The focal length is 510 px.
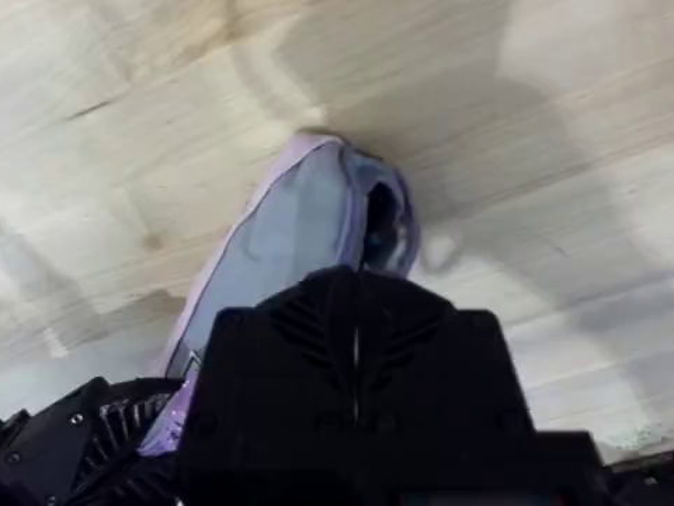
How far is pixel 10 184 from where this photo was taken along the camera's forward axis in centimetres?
31.6

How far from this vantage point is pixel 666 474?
0.375 m

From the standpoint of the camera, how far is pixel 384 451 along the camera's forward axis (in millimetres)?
101

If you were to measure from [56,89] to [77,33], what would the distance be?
35mm

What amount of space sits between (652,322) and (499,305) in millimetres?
100

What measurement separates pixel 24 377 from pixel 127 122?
0.223 m

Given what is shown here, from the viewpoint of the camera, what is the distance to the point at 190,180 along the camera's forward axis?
1.002 feet

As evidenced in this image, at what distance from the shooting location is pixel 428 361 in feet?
0.423

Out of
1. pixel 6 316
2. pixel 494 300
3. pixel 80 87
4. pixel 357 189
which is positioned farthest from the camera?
pixel 6 316

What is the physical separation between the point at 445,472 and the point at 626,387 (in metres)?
0.318

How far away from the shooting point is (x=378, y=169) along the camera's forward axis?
0.244 m

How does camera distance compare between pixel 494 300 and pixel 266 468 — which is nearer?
pixel 266 468

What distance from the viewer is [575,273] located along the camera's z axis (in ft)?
1.032

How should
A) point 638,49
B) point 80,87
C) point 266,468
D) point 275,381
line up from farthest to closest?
point 80,87 → point 638,49 → point 275,381 → point 266,468

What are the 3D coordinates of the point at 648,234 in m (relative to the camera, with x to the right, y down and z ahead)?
(0.184, -0.011, 0.299)

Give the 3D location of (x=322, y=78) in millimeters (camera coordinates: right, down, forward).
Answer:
(-8, -93, 272)

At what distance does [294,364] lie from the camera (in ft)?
0.419

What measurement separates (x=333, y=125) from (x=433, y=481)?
0.220 m

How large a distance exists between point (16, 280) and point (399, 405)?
32.5 cm

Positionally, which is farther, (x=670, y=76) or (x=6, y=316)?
(x=6, y=316)

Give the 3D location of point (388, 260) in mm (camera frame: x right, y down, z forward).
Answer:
(24, 4, 236)

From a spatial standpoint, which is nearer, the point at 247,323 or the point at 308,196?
the point at 247,323

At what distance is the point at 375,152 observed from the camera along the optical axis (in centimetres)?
28.8
